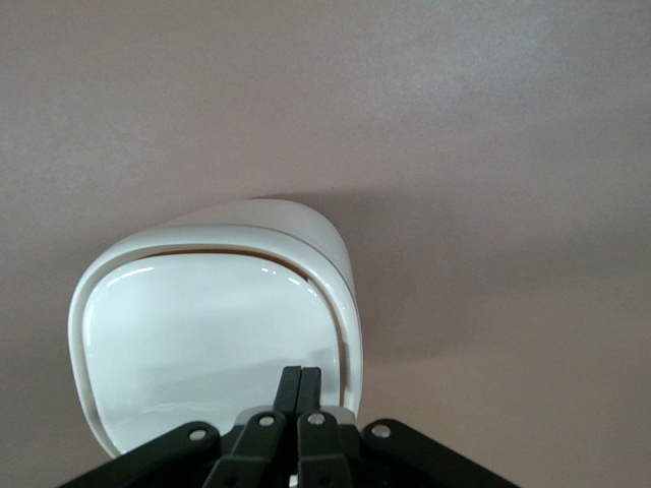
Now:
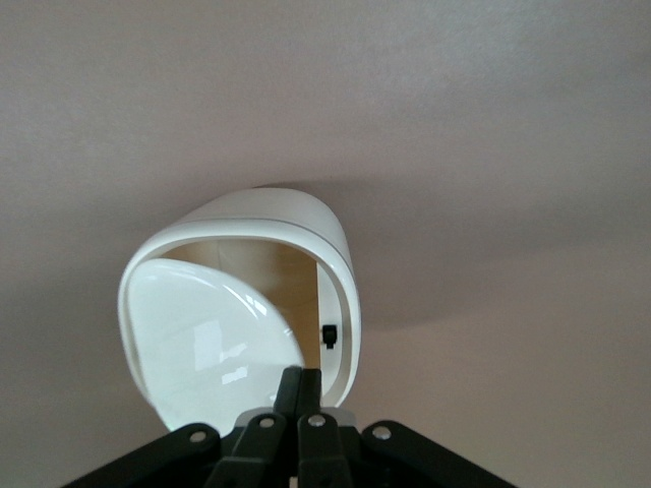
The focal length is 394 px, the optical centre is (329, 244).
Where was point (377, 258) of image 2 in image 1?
[386, 280]
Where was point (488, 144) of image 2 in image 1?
[510, 152]
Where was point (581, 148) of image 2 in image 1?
[617, 156]
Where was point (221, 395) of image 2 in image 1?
hidden
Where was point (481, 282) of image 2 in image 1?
[505, 308]
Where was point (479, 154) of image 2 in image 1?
[500, 162]
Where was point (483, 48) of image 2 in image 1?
[503, 44]
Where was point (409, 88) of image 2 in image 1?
[420, 89]
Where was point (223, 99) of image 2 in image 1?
[215, 102]
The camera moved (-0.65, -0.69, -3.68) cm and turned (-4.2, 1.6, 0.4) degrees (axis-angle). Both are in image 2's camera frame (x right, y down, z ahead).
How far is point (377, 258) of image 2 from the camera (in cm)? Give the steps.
Match in image 1: (386, 280)
Lens distortion: small
Corrected for the turn = (386, 280) rotated by (4.2, -1.6, -0.4) degrees = (375, 251)
Parallax in y = 251 - 258 = -7 px, too small to triangulate
Depth by eye ≈ 33.7 cm
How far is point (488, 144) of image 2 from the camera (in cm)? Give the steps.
Match in image 1: (510, 152)
Lens distortion: small
Corrected for the turn = (510, 152) rotated by (4.2, -1.6, -0.4) degrees = (500, 121)
Parallax in y = 121 - 144 = -23 px
Pixels from centre = 121 - 244 = -123 px
Depth = (focal length × move down - pixels from centre × move ahead) / parallax = (394 × (-0.69) - (-123) × (-3.68)) / (-23) = (-271.86 - 452.64) / (-23) = -724.5 / (-23) = 31.5 cm
